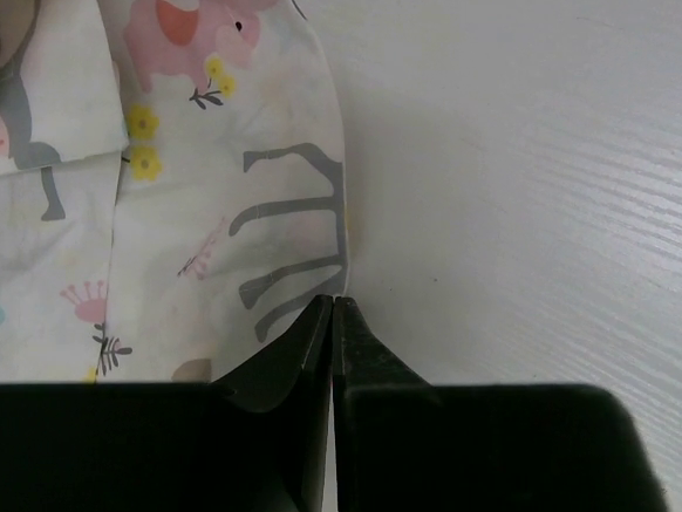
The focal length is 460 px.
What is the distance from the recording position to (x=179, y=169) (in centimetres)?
16.4

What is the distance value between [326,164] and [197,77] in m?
0.06

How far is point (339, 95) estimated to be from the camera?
0.14 meters

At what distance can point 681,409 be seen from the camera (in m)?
0.12

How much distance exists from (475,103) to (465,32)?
20 mm

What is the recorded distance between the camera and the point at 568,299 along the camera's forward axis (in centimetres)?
12.5

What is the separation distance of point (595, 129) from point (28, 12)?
0.17 meters

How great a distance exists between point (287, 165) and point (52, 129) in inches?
2.78

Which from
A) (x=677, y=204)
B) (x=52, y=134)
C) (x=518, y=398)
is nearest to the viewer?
(x=518, y=398)

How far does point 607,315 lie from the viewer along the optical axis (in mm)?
122

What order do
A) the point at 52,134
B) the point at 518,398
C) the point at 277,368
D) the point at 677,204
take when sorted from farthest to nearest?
the point at 52,134 → the point at 677,204 → the point at 277,368 → the point at 518,398

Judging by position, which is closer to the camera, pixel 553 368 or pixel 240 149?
pixel 553 368

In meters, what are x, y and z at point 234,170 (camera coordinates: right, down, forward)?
(-0.036, -0.029, 0.157)

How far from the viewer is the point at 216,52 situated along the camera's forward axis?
0.15 metres

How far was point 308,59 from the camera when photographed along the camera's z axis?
0.14 m

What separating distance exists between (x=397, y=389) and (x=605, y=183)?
0.11 meters

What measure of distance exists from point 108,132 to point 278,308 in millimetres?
76

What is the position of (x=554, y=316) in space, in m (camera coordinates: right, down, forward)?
(0.060, 0.017, 0.127)

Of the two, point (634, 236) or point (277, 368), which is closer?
point (277, 368)

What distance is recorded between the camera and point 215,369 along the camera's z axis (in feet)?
0.56

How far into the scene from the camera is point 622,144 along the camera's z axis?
4.60 inches

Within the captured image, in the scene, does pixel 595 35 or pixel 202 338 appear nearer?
pixel 595 35

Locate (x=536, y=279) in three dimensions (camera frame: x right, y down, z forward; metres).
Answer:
(0.055, 0.007, 0.128)
